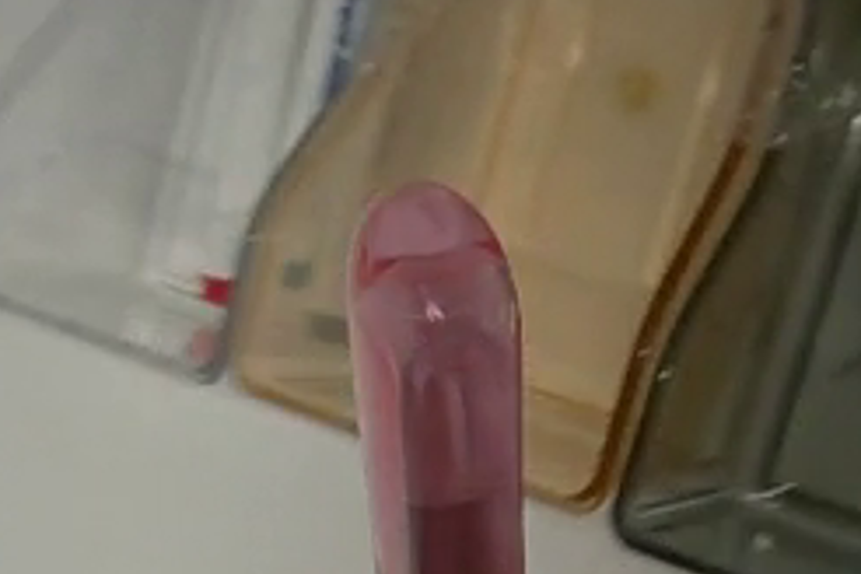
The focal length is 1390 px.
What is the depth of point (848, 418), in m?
0.281
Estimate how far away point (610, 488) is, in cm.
23.7
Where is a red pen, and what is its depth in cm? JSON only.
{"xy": [432, 288], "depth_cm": 10.2}
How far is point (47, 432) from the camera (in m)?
0.368
